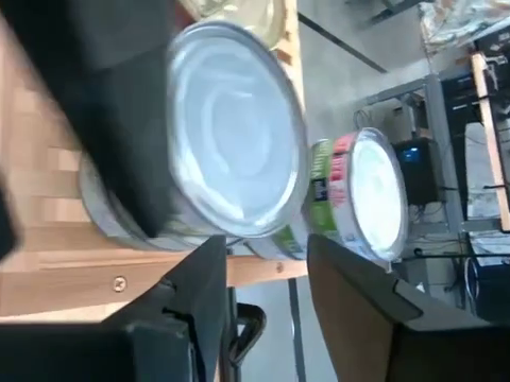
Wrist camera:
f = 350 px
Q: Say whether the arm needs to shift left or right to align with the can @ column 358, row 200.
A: right
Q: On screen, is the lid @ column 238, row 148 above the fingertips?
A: yes
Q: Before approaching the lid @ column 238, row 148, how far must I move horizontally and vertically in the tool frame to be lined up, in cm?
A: left 0.8 cm / up 2.1 cm
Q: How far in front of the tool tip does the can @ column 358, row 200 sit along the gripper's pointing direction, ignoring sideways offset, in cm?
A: around 9.0 cm
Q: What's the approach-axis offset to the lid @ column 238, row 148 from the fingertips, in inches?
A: around 1.9 in
